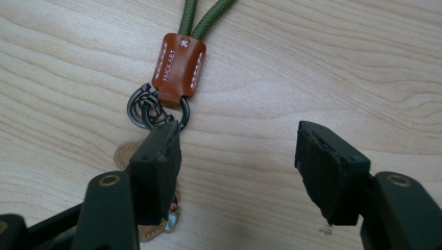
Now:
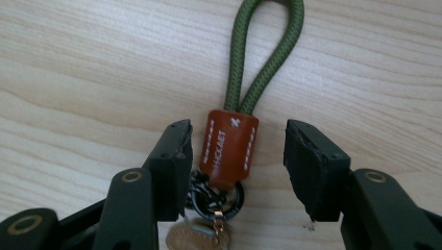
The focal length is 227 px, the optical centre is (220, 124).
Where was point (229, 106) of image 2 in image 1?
[182, 32]
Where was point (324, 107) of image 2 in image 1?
[266, 48]
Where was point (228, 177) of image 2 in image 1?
[175, 90]
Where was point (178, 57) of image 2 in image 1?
out of view
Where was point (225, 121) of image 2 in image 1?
[177, 42]
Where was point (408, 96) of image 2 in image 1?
[335, 45]
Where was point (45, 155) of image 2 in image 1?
[15, 69]
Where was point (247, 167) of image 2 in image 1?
[194, 86]
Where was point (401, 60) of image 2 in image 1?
[329, 16]
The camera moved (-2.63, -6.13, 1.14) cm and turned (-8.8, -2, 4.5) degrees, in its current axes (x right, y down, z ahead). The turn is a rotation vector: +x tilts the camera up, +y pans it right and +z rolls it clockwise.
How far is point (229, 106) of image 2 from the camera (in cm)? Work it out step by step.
In image 1: (182, 32)
Lens distortion: small
Corrected for the turn = (182, 32) rotated by (8.8, 2, -4.5) degrees = (178, -8)
Shift in y = -8 - 106 = -114 px
Pixels from centre = -8 - 124 = -132 px
Depth = (focal length * move down - pixels from centre * move ahead) / shift = (227 * (-6.13) - (-132) * 1.14) / (-114) = (-1391.51 - (-150.48)) / (-114) = -1241.03 / (-114) = 10.9 cm
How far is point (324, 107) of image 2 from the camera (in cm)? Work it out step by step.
In image 1: (266, 48)
Lens distortion: small
Corrected for the turn = (266, 48) rotated by (8.8, 2, -4.5) degrees = (270, 2)
Shift in y = 2 - 107 = -105 px
Pixels from centre = 2 - 124 = -122 px
Depth = (focal length * move down - pixels from centre * move ahead) / shift = (227 * (-6.13) - (-122) * 1.14) / (-105) = (-1391.51 - (-139.08)) / (-105) = -1252.43 / (-105) = 11.9 cm
